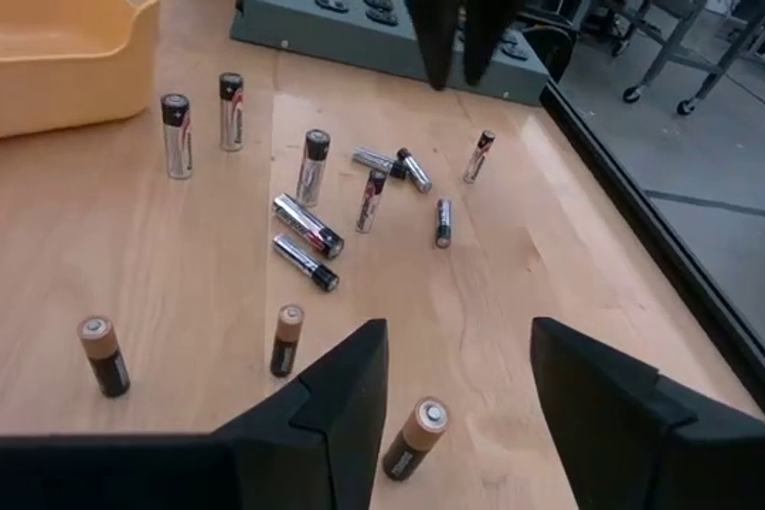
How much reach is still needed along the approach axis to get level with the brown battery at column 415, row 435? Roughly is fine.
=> about 4 centimeters
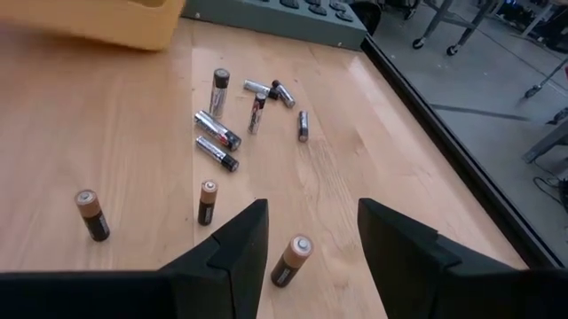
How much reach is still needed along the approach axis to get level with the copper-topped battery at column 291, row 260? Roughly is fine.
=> about 4 centimeters
